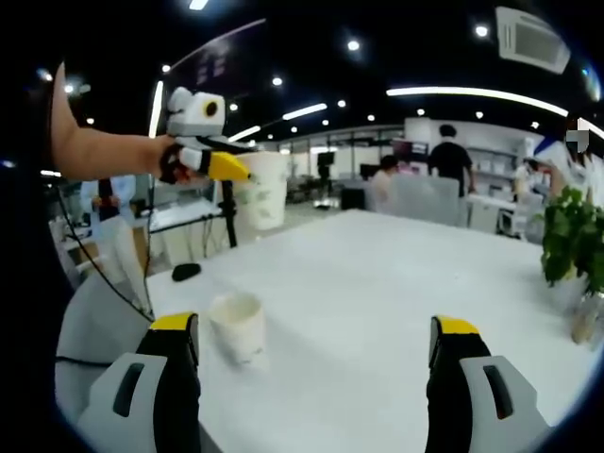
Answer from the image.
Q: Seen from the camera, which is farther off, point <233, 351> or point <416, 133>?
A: point <416, 133>
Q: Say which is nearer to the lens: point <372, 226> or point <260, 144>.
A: point <372, 226>
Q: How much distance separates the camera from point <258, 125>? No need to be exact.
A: 511 cm
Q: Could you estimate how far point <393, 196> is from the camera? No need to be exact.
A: 115 cm
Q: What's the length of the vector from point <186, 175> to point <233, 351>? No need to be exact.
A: 26 cm
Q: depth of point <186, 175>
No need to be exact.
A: 25 cm
